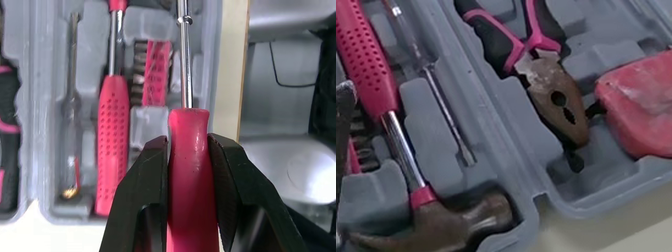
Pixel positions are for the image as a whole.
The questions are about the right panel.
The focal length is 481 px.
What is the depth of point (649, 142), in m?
0.243
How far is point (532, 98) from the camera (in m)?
0.262
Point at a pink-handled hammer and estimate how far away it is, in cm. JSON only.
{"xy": [433, 222], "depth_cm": 22.0}
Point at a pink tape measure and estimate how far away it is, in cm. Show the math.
Position in the image: (645, 100)
Opposite edges: (635, 60), (669, 159)
Size in pixels = √((669 - 635)² + (159 - 60)²) = 105 px
Actual size ≈ 5.8 cm
Depth = focal length · actual size / size in pixels = 481 · 5.8 / 105 = 26.6 cm
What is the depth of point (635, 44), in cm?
28.6
